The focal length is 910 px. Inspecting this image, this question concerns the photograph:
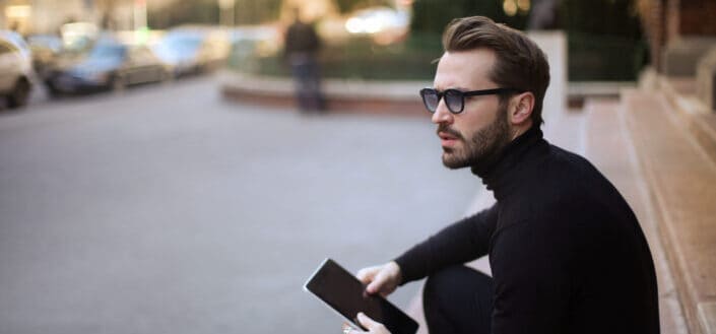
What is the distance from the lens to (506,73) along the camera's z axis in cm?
238

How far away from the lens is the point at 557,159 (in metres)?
2.34

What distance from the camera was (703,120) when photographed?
613 cm

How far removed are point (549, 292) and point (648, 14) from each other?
1557 cm

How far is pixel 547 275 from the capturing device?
2102mm

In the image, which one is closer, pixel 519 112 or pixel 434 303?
pixel 519 112

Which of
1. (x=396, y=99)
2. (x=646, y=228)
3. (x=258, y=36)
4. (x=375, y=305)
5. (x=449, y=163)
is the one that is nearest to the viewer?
(x=449, y=163)

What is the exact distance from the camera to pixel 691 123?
653cm

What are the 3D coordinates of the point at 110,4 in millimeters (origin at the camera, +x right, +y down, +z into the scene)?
(-4280, -2806, 15656)

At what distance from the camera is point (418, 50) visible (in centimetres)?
1587

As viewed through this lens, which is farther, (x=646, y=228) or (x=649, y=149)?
(x=649, y=149)

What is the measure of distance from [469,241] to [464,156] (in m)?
0.71

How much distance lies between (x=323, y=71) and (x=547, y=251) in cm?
1442

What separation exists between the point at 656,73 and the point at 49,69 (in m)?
11.4

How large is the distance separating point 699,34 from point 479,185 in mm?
4362

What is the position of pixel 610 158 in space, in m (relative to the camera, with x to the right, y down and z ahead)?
(1.72, -0.06, 6.15)

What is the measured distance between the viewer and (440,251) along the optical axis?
3.18 m

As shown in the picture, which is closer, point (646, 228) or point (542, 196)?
point (542, 196)

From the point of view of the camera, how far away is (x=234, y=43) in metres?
19.9

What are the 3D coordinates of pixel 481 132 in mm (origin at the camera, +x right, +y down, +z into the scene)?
(337, -94, 2467)

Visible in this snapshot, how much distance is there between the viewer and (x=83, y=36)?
63.6ft

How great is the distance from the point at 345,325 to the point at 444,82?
754mm

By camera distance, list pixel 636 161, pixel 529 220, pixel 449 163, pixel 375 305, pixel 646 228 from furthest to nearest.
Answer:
1. pixel 636 161
2. pixel 646 228
3. pixel 375 305
4. pixel 449 163
5. pixel 529 220
